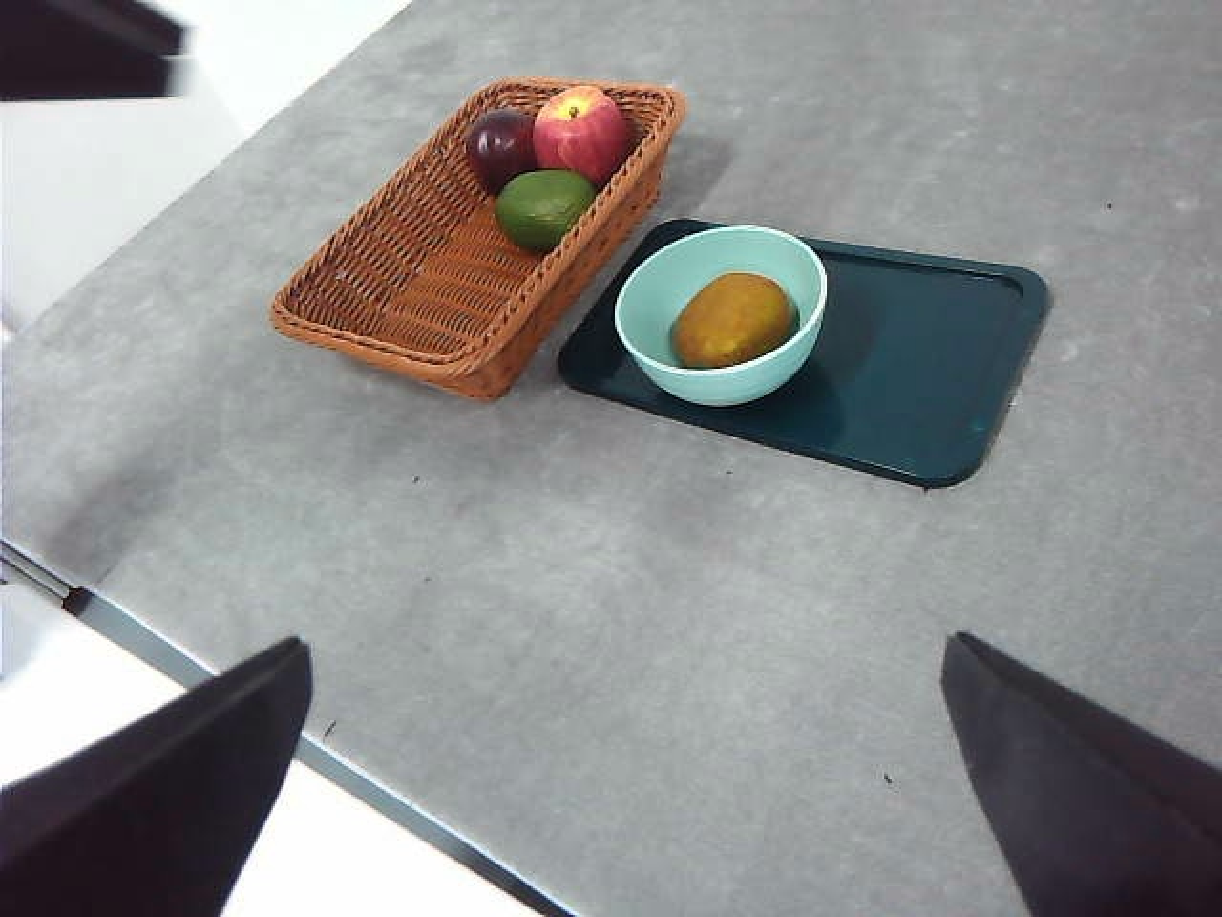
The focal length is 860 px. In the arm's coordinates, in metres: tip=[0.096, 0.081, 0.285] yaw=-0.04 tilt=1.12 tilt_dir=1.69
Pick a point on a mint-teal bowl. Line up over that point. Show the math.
Mint-teal bowl: at (772, 375)
Spot straight below the gripper: below the picture
Error right in the picture ≈ 0.013 m
Error up in the picture ≈ 0.270 m
Picture right, in the arm's axes = (cos(yaw), sin(yaw)) = (cos(-0.04), sin(-0.04)) = (0.999, -0.040)
Picture up, in the arm's axes = (-sin(yaw), cos(yaw)) = (0.040, 0.999)
Move = error right × picture right + error up × picture up = 0.013 × (0.999, -0.040) + 0.270 × (0.040, 0.999) = (0.024, 0.269) m
Target = tip + move = (0.096, 0.081) + (0.024, 0.269) = (0.120, 0.350) m
Distance to move = √(0.024² + 0.269²) = 0.270 m
Lined up before moving (within 0.02 m)? 0.270 ≥ 0.02, so no
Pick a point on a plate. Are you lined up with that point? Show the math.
Plate: at (917, 365)
Spot straight below the gripper: below the picture
Error right in the picture ≈ 0.090 m
Error up in the picture ≈ 0.304 m
Picture right, in the arm's axes = (cos(yaw), sin(yaw)) = (cos(-0.04), sin(-0.04)) = (0.999, -0.040)
Picture up, in the arm's axes = (-sin(yaw), cos(yaw)) = (0.040, 0.999)
Move = error right × picture right + error up × picture up = 0.090 × (0.999, -0.040) + 0.304 × (0.040, 0.999) = (0.102, 0.300) m
Target = tip + move = (0.096, 0.081) + (0.102, 0.300) = (0.198, 0.381) m
Distance to move = √(0.102² + 0.300²) = 0.317 m
Lined up (within 0.02 m)? 0.317 ≥ 0.02, so no
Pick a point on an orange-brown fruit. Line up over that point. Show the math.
Orange-brown fruit: at (732, 321)
Spot straight below the gripper: below the picture
Error right in the picture ≈ -0.005 m
Error up in the picture ≈ 0.317 m
Picture right, in the arm's axes = (cos(yaw), sin(yaw)) = (cos(-0.04), sin(-0.04)) = (0.999, -0.040)
Picture up, in the arm's axes = (-sin(yaw), cos(yaw)) = (0.040, 0.999)
Move = error right × picture right + error up × picture up = -0.005 × (0.999, -0.040) + 0.317 × (0.040, 0.999) = (0.008, 0.317) m
Target = tip + move = (0.096, 0.081) + (0.008, 0.317) = (0.104, 0.398) m
Distance to move = √(0.008² + 0.317²) = 0.317 m
Lined up before moving (within 0.02 m)? 0.317 ≥ 0.02, so no
